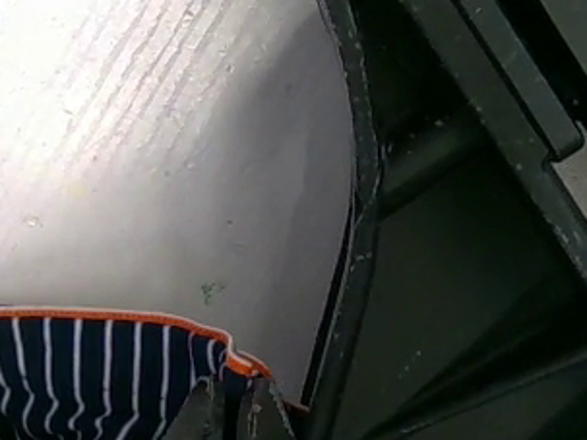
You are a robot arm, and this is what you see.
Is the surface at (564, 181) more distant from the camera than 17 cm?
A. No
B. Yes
A
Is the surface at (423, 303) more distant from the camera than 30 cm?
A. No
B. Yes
A
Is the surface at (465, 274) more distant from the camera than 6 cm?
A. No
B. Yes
B
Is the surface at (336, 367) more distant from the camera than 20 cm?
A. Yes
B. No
B
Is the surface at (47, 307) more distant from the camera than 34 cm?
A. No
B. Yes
A
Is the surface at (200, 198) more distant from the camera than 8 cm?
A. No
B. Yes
B
